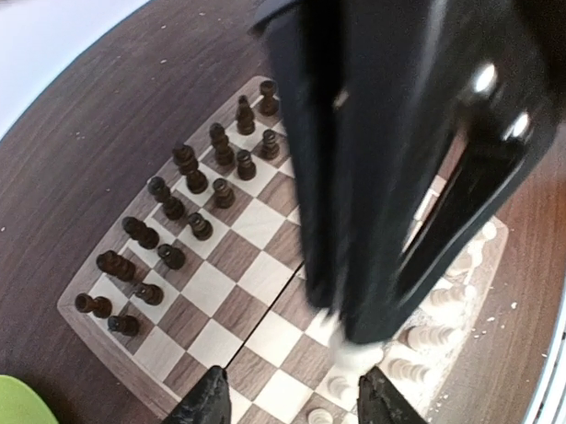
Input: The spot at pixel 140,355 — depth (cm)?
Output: About 19.2 cm from the camera.
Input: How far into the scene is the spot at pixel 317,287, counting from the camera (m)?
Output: 0.079 m.
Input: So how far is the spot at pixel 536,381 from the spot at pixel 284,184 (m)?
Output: They're about 0.307 m apart.
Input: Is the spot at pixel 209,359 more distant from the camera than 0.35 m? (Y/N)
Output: N.
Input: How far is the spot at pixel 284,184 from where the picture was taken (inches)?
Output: Somewhere near 9.6 in.
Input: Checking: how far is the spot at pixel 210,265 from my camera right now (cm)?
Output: It's about 22.0 cm away.
